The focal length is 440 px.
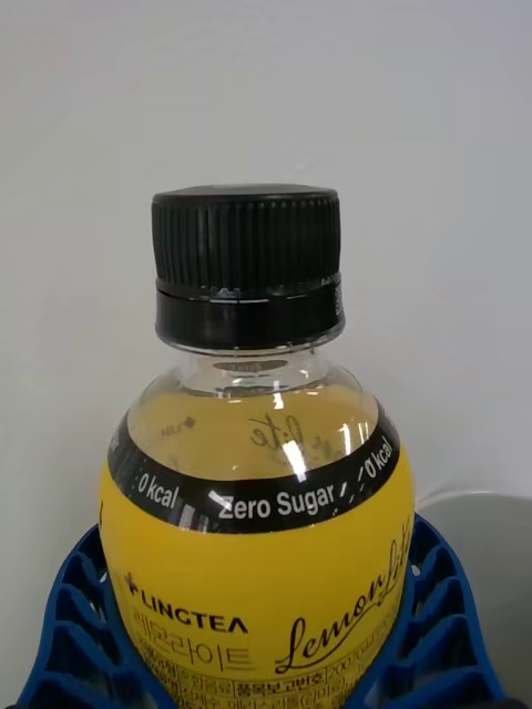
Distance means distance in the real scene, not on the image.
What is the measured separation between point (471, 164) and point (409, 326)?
0.112 m

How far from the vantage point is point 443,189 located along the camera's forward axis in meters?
0.276

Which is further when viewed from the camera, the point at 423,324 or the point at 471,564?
the point at 471,564

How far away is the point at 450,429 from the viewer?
0.345 m

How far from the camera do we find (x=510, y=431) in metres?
0.381

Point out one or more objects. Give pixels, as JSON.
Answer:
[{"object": "black cap", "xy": [247, 264]}]

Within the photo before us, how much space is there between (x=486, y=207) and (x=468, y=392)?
0.139 meters

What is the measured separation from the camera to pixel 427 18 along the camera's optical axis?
24.8cm

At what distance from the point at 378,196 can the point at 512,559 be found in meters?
0.324

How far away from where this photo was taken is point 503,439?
381mm

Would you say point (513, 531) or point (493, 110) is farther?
point (513, 531)

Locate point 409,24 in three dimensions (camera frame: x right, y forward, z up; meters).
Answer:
(0.082, 0.245, 0.189)

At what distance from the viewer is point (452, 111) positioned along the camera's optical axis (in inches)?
10.51

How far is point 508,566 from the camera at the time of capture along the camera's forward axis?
37.0 cm

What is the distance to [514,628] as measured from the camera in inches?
14.84

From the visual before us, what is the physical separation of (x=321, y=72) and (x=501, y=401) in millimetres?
288

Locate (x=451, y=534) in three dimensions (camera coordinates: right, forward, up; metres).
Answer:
(0.161, 0.371, -0.153)

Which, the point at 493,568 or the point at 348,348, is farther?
the point at 493,568
